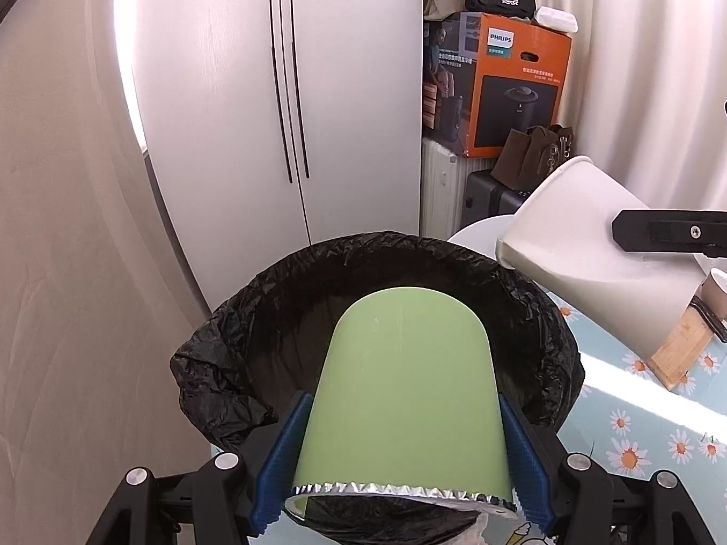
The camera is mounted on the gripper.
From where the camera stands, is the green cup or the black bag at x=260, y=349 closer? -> The green cup
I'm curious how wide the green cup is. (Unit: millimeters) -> Approx. 58 mm
